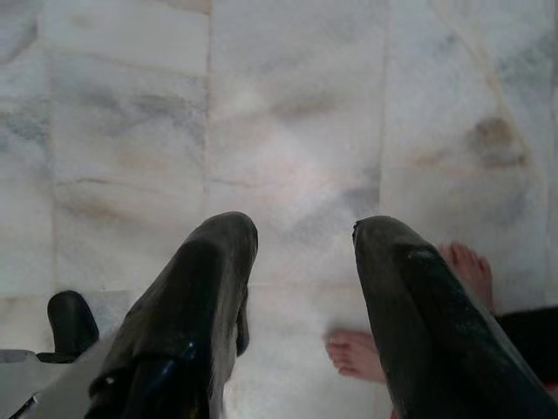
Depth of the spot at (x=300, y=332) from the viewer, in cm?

Approximately 64.1cm

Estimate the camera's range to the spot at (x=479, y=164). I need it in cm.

Approximately 64.0cm

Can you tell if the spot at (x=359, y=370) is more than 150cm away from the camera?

No

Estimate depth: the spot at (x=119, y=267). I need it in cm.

Approximately 63.7cm

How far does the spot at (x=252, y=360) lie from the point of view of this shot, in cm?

Approximately 64.5cm

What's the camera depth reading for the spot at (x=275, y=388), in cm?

Approximately 64.7cm

